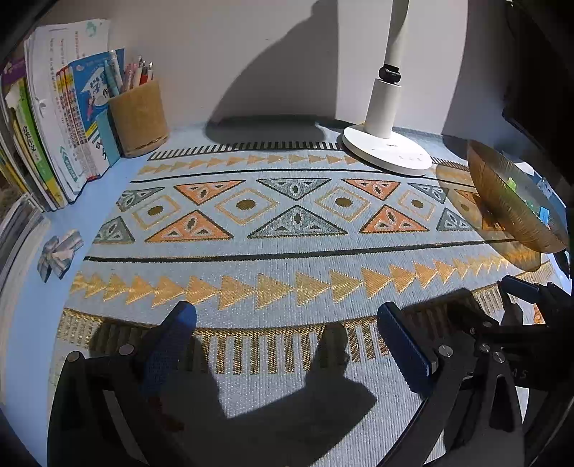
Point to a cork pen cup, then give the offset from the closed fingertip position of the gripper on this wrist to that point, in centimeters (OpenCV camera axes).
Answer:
(138, 120), offset (-23.3, -22.5, 12.8)

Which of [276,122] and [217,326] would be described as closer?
[217,326]

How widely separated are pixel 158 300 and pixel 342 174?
23.8cm

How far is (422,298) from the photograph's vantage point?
14.6cm

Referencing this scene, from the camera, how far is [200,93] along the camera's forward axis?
30.9 centimetres

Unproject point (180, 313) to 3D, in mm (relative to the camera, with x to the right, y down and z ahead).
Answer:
(-47, 33, 89)

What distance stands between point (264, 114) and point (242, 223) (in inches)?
10.60

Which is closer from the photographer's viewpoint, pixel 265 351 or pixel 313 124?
pixel 265 351

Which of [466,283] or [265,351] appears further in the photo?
[466,283]

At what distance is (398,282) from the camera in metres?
0.16

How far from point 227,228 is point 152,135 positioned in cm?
25.9

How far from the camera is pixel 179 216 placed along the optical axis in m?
0.20

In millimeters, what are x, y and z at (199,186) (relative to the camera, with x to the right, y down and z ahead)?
(-95, -60, 231)

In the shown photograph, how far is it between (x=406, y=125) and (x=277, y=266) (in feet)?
1.38

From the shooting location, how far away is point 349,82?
0.31 meters

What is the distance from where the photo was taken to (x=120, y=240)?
17.4 centimetres

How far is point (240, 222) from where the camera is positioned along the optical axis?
0.637 feet

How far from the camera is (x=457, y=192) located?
0.26 meters

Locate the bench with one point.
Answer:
(54, 298)
